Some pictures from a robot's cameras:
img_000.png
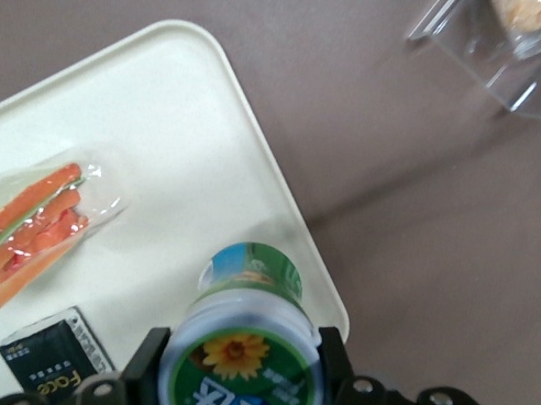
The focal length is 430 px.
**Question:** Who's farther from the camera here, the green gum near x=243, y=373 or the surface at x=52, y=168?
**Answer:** surface at x=52, y=168

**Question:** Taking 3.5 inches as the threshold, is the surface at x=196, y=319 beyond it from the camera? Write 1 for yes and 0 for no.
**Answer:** 1

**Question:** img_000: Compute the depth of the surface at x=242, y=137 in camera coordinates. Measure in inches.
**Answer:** 11.4

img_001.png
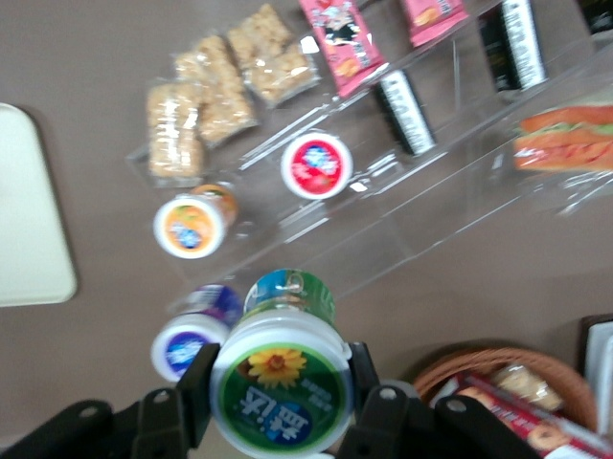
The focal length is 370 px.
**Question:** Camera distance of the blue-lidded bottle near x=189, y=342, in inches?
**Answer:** 11.0

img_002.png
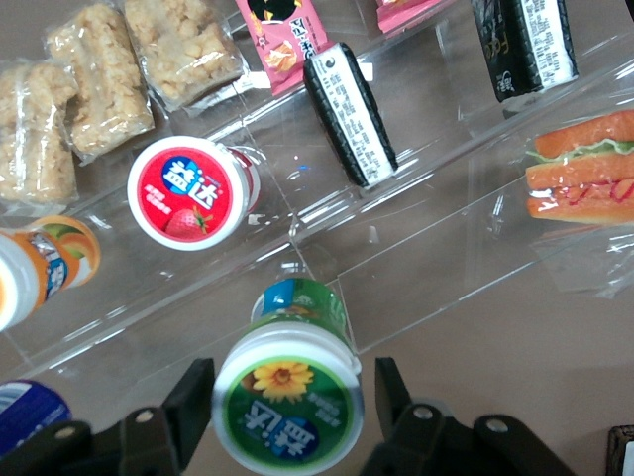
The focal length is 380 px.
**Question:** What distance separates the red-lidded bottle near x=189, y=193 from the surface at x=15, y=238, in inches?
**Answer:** 4.1

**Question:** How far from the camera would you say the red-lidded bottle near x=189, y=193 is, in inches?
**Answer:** 7.1

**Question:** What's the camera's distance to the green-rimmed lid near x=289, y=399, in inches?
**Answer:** 5.2

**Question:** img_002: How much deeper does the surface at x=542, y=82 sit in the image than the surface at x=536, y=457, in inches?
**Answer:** 4.6

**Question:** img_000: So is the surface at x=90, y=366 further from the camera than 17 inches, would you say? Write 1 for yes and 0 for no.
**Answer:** 0

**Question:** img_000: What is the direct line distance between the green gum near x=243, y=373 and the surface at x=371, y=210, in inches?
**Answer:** 7.7

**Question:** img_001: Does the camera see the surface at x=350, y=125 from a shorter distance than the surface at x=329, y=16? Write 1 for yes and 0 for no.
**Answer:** 0

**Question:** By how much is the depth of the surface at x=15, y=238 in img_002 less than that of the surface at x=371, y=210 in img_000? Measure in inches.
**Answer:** 4.1

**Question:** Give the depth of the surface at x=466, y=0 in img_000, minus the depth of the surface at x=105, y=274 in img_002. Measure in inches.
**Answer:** -3.6

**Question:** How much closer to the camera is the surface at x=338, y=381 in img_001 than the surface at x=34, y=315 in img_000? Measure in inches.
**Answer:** 7.3

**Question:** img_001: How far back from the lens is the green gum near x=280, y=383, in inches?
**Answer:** 5.2

